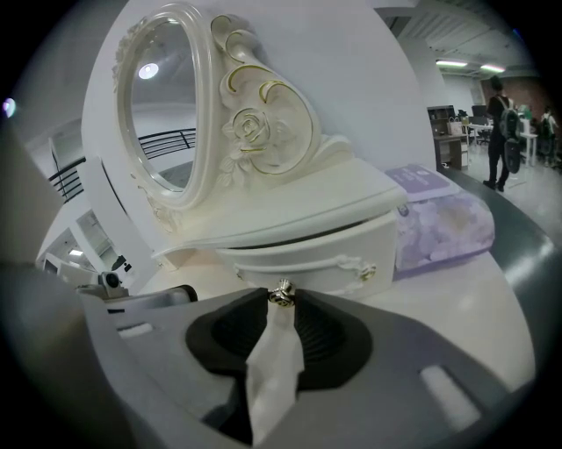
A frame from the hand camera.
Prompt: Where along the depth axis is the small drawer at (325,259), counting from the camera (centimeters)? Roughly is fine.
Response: 10cm.

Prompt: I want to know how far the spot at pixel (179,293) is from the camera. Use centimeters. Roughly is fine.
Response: 8cm.

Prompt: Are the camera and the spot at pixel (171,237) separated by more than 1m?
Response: No.

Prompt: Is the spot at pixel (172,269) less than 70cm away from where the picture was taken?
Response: Yes.

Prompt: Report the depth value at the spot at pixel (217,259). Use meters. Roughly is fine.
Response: 0.31m.

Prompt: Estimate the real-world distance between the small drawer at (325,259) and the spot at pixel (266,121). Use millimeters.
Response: 182mm.

